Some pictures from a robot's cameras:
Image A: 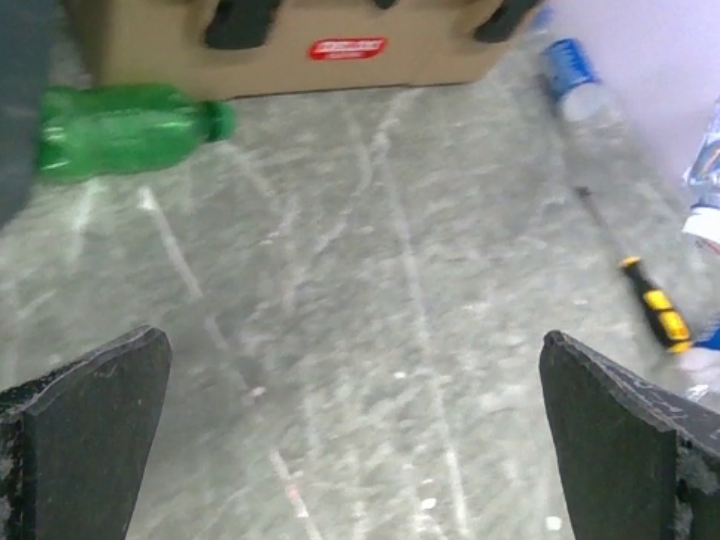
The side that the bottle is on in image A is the left.
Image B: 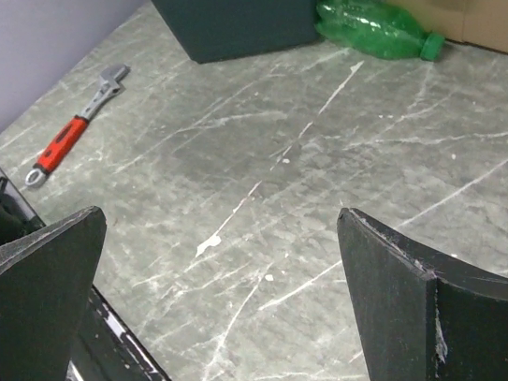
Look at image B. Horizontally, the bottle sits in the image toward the right.
